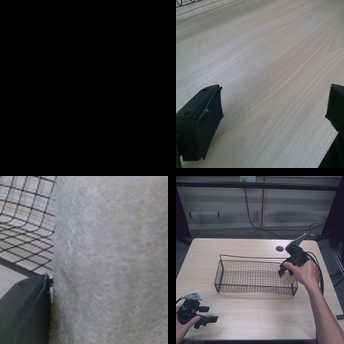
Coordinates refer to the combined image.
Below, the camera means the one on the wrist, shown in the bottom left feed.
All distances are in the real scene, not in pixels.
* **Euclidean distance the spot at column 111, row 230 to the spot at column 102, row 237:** 0.3 centimeters
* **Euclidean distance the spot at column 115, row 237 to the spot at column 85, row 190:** 1.3 centimeters
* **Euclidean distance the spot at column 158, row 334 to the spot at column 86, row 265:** 2.3 centimeters
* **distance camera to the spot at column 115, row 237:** 6.6 centimeters
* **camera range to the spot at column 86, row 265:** 6.9 centimeters
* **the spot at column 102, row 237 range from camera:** 6.7 centimeters
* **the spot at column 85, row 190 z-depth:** 6.8 centimeters
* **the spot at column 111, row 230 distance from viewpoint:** 6.6 centimeters
